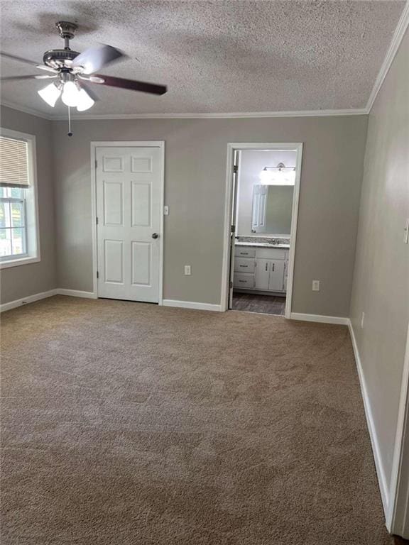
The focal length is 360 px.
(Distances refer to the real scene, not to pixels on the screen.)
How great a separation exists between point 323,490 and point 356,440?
501mm

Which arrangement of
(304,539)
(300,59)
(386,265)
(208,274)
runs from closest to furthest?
1. (304,539)
2. (386,265)
3. (300,59)
4. (208,274)

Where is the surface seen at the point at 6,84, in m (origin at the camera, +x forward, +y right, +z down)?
(3.50, -1.90, -1.81)

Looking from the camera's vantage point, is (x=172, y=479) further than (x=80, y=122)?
No

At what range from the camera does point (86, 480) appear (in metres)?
1.77

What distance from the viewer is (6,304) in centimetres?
436

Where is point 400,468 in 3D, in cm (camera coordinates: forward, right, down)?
(149, 80, 80)

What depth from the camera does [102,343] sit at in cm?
347

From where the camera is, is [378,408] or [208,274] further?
[208,274]

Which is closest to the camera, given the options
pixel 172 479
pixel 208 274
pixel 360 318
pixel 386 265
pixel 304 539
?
pixel 304 539

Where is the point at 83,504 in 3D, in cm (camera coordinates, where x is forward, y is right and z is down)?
(163, -54, 104)

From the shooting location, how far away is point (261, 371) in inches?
118

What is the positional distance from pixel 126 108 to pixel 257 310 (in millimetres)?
2955

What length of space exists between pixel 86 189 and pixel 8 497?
3.94 m

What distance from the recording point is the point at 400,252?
1789 mm

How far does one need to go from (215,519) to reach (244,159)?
17.8 ft

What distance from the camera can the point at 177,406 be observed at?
2432mm

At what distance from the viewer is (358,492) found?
174 centimetres

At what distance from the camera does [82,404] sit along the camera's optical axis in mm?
2424

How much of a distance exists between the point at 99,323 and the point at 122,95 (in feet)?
7.89

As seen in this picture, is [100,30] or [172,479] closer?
[172,479]

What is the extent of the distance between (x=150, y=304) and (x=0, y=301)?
177cm

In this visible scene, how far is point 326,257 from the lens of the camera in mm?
4207
